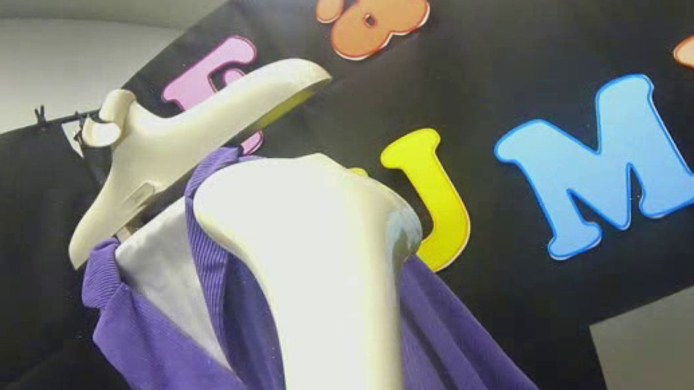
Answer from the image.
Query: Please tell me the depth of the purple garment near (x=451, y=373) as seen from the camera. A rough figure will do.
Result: about 12 in
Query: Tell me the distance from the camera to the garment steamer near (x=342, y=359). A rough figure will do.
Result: about 4 in
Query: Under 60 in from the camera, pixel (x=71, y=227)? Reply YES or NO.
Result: YES
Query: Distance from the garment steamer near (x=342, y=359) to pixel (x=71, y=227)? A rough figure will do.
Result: about 43 in
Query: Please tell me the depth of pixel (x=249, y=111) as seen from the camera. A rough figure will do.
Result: about 14 in
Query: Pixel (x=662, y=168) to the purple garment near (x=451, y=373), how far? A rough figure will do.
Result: about 29 in
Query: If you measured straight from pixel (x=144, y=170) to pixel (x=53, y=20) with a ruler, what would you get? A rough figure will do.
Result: about 109 in
